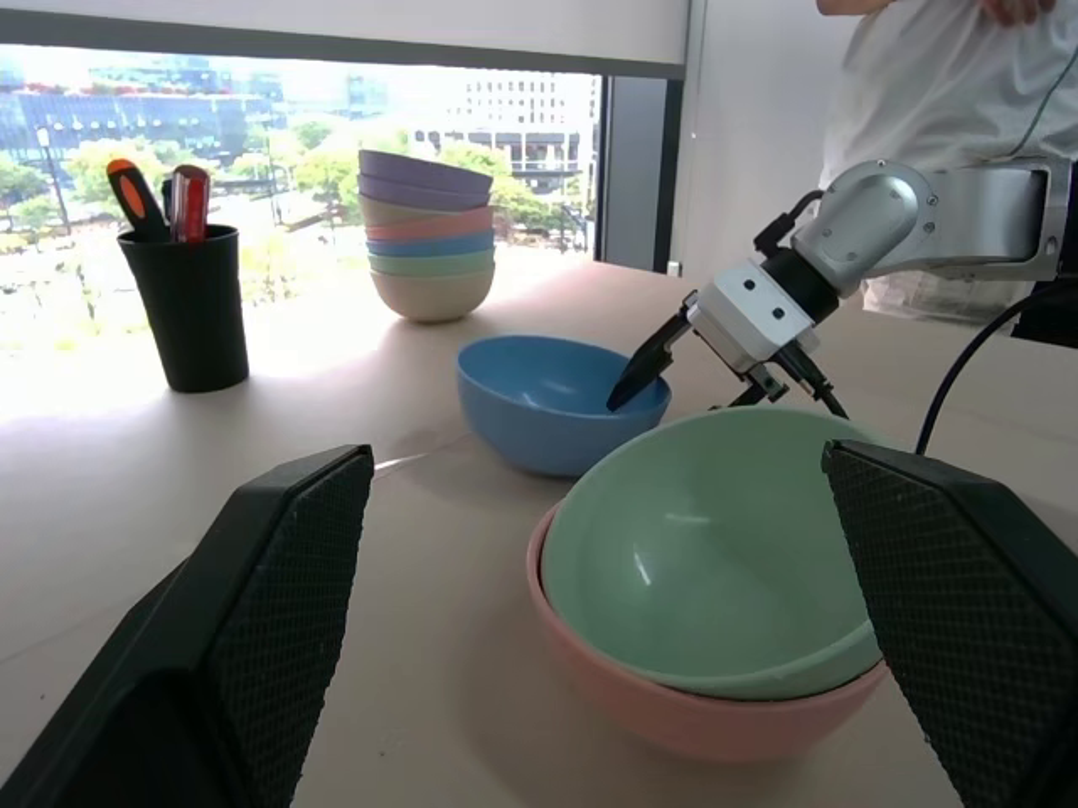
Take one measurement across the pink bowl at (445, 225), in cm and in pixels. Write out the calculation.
Real span ≈ 11.8 cm
Edges: (367, 238), (492, 218)
Span in pixels = sqrt((492 - 367)^2 + (238 - 218)^2) = 127 px
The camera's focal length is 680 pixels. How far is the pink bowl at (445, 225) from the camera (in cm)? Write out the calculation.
Depth = focal length * real span / span in pixels = 680 * 11.8 / 127 = 63.2 cm
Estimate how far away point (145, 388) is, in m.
0.52
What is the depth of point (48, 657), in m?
0.27
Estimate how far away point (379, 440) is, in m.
0.45
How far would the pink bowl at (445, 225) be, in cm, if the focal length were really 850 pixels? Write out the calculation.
Depth = focal length * real span / span in pixels = 850 * 11.8 / 127 = 79.0 cm
